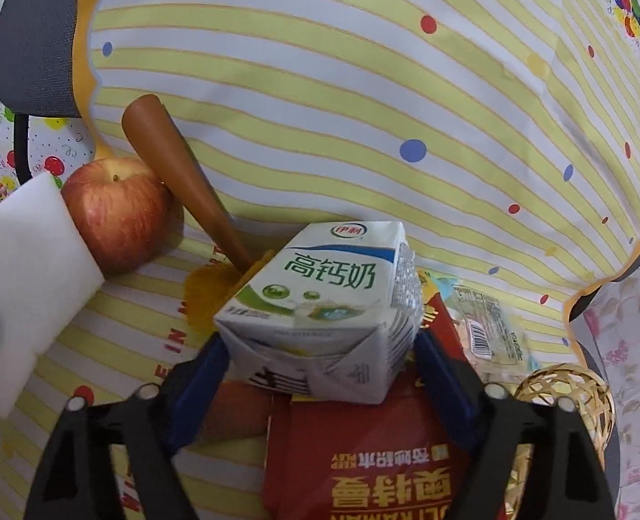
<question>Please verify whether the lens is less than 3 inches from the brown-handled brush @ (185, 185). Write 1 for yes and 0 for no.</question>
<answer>0</answer>
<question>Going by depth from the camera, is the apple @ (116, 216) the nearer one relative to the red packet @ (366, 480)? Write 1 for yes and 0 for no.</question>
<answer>0</answer>
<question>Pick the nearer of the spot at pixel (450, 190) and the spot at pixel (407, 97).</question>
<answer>spot at pixel (407, 97)</answer>
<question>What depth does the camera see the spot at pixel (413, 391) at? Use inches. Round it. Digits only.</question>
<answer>4</answer>
